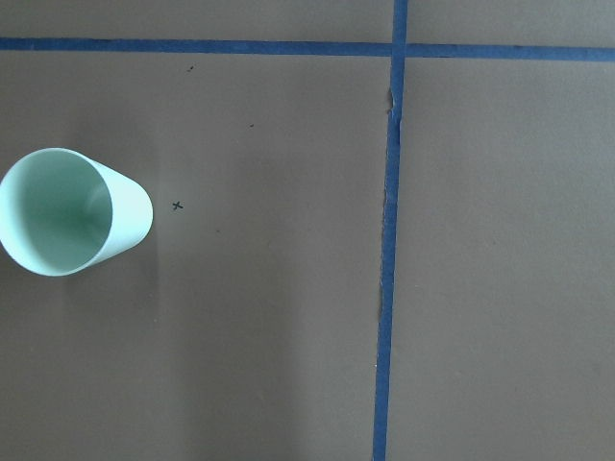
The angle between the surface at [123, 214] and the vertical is 7 degrees.
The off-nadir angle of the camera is 4 degrees.
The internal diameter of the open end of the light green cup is 7.0 centimetres.
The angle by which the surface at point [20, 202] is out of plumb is 9 degrees.
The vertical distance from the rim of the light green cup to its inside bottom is 7.9 centimetres.
